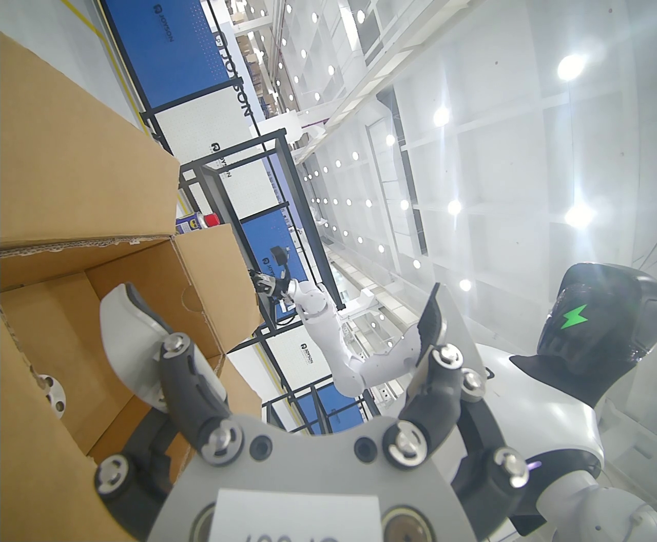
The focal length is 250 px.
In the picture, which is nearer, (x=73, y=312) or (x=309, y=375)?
(x=73, y=312)

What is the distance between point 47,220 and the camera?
0.517 feet

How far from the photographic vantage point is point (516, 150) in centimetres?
390.7

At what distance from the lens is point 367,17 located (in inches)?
193.16

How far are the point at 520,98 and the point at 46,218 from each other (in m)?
5.476

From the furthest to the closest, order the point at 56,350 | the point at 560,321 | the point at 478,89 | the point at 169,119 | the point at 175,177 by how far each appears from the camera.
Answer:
the point at 478,89
the point at 169,119
the point at 560,321
the point at 175,177
the point at 56,350

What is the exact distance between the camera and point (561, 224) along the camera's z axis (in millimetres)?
3705

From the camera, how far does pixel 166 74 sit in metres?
2.343

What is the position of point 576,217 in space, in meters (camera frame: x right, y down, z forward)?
(4.044, -0.894, 3.506)

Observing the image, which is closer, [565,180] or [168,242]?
[168,242]

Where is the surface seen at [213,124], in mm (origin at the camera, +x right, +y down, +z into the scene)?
(-1078, -1623, 2581)

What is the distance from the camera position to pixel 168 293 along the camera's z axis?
41.6cm

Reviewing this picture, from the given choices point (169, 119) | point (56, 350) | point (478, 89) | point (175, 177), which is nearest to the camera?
point (56, 350)

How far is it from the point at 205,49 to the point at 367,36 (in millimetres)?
4684

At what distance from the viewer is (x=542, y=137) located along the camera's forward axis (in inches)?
136.71

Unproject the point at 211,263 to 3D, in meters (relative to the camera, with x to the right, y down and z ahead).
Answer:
(-0.190, -0.022, 0.455)

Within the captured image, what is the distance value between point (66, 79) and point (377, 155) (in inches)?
301.99

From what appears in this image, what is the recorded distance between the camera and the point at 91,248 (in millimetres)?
223

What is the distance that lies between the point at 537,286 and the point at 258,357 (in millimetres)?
4908

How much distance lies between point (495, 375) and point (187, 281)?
1.846 ft

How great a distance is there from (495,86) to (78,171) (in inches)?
222.77

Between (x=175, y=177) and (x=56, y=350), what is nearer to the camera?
(x=56, y=350)

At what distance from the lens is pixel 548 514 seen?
0.307 metres
